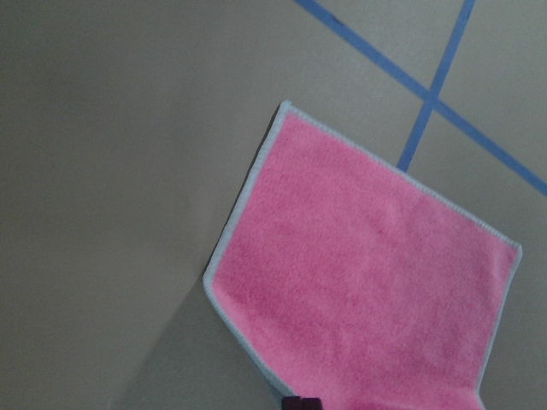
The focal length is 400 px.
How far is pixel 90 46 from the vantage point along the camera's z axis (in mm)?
226

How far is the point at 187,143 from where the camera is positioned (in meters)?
0.246

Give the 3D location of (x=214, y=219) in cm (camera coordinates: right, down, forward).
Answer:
(-3.7, 0.8, 25.2)

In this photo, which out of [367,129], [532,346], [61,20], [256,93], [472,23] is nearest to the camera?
[61,20]

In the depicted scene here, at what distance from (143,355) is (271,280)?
90 mm

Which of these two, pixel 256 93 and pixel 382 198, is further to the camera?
pixel 382 198

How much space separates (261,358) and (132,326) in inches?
3.34

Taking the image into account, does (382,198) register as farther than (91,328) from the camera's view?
Yes

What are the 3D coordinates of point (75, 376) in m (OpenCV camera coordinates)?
(-0.112, 0.096, 0.225)

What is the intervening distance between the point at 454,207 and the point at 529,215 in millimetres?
87

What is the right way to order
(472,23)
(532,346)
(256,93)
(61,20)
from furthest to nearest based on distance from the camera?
(532,346), (472,23), (256,93), (61,20)

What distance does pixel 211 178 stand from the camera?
25.1 cm

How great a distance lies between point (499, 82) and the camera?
33.6 centimetres

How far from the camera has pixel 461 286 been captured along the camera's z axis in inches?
12.60

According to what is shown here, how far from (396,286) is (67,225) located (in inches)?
8.87

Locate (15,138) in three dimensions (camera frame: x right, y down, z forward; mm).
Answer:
(-140, -37, 215)

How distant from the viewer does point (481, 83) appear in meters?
0.329

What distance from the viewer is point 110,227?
0.231 metres

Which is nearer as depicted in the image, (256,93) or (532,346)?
(256,93)

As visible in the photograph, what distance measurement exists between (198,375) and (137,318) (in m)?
0.053

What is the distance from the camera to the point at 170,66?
9.53 inches

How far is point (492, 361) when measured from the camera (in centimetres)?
33.5

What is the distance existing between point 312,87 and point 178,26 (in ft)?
0.313
